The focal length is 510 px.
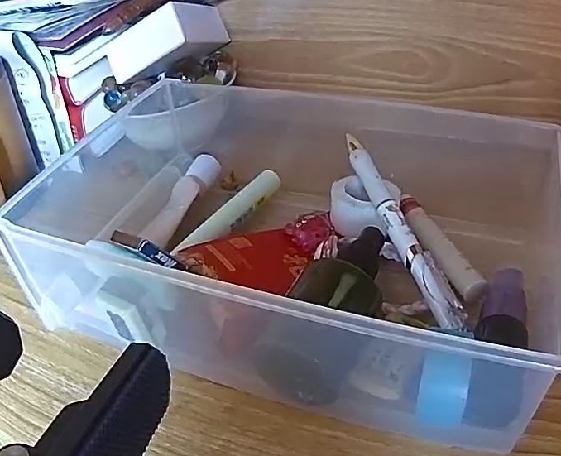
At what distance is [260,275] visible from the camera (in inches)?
10.03

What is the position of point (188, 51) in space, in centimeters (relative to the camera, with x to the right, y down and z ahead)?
(-7.4, -13.3, 37.1)

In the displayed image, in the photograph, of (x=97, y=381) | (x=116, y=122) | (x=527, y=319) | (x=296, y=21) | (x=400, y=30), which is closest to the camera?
(x=527, y=319)

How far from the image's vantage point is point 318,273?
0.237m

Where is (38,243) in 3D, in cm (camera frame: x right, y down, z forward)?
(-11.1, 0.8, 21.5)

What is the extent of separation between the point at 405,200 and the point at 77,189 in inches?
7.59

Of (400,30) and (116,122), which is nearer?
(116,122)

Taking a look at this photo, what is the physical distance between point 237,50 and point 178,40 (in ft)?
0.261

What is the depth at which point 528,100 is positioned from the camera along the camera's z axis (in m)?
0.345

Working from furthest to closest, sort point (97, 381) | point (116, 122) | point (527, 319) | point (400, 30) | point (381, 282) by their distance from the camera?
point (400, 30), point (116, 122), point (381, 282), point (97, 381), point (527, 319)

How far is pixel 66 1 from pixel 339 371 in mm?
319

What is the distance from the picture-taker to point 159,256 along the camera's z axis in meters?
0.244

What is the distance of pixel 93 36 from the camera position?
1.217ft

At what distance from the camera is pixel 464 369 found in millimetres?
153

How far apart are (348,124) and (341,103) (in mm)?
14

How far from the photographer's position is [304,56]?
397 millimetres

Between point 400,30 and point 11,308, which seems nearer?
point 11,308

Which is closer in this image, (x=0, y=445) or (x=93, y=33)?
(x=0, y=445)

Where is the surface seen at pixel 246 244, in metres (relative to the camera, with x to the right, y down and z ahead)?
(-0.018, 0.009, 0.277)

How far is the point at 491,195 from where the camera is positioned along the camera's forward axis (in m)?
0.283

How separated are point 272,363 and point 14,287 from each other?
0.208 meters

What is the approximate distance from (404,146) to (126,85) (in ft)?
0.751

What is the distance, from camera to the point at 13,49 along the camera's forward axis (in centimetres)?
32.3
